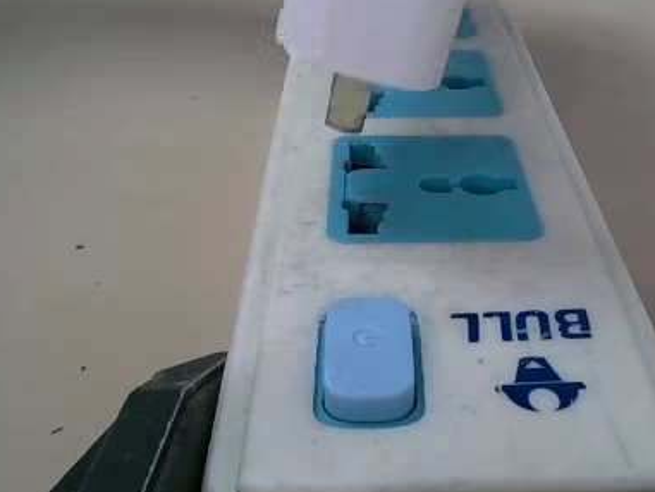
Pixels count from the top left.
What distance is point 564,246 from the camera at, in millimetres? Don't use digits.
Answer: ninety-two millimetres
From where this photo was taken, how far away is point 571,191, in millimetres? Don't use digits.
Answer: one hundred four millimetres
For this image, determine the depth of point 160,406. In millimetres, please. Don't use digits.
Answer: seventy-three millimetres
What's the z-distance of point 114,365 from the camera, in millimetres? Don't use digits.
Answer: one hundred twenty-eight millimetres
